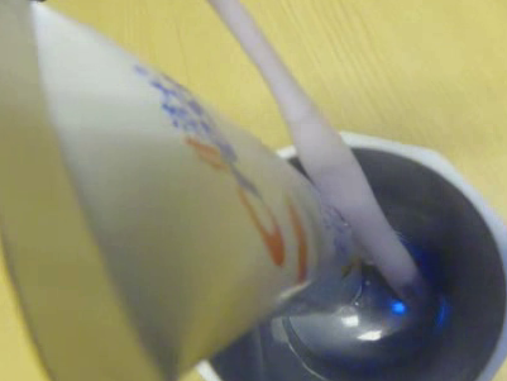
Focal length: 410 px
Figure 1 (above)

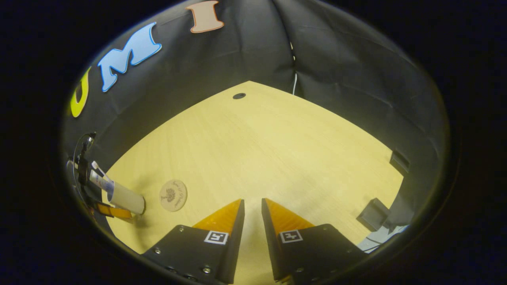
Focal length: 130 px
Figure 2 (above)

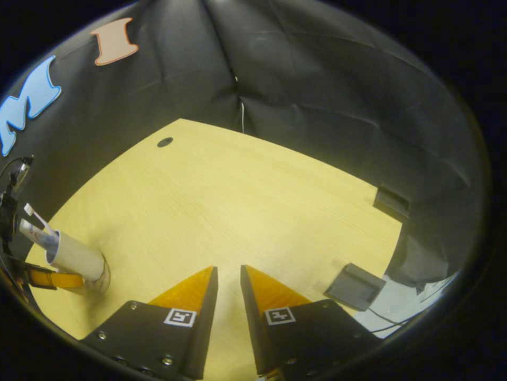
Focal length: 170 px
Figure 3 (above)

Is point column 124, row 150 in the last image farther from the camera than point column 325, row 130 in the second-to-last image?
yes
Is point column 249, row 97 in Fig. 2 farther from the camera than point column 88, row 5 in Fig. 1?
yes
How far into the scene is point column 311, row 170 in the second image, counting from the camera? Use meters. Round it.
roughly 0.24 meters
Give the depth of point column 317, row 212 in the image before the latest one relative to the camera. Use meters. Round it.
roughly 0.19 meters
